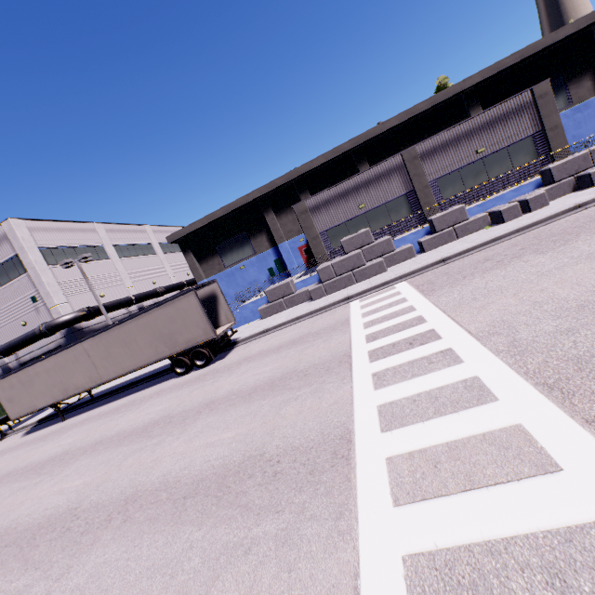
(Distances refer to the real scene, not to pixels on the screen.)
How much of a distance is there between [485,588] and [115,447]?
10.8 m

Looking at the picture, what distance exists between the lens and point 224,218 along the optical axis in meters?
31.2

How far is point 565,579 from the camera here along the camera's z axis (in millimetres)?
2395

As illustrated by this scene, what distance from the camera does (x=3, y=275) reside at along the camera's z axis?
24828 millimetres

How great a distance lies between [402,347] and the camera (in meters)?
7.75

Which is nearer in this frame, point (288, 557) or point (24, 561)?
point (288, 557)

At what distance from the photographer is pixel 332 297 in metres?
17.6

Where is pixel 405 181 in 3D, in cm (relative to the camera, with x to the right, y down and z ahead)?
(734, -784, 2016)

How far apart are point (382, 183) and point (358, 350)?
15501 mm

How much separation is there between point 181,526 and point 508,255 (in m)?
13.1

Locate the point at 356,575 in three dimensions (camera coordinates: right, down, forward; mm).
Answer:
(612, 2877, 3084)

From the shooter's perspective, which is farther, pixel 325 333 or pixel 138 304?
pixel 138 304

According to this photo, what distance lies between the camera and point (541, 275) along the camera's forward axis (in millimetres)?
8273

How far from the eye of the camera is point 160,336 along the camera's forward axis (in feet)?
50.8

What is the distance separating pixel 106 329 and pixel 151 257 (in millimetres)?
24253

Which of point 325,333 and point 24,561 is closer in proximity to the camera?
point 24,561

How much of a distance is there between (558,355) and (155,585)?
6.94 meters

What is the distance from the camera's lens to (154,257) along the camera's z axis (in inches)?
1513

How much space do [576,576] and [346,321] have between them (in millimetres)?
10072

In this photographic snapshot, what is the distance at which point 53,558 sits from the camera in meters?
5.56

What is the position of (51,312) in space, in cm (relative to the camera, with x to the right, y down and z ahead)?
(-2016, 126, 2439)

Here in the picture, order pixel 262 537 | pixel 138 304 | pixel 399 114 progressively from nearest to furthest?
pixel 262 537, pixel 399 114, pixel 138 304

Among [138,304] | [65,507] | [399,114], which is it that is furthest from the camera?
[138,304]
